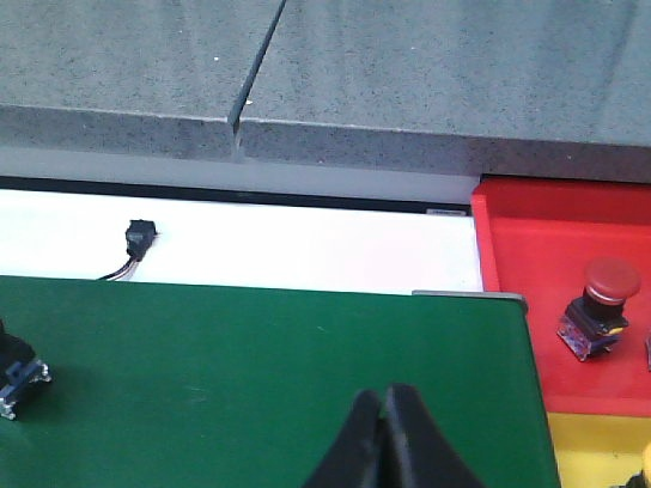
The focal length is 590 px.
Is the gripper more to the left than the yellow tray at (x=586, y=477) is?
Yes.

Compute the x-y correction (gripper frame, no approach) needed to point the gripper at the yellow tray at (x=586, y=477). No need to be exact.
0.13m right, 0.19m down.

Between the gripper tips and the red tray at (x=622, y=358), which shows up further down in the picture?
The gripper tips.

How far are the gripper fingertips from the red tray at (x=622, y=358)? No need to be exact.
Approx. 0.38m.

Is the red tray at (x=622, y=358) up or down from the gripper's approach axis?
Down.

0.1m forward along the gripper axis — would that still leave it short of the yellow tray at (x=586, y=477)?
Yes.

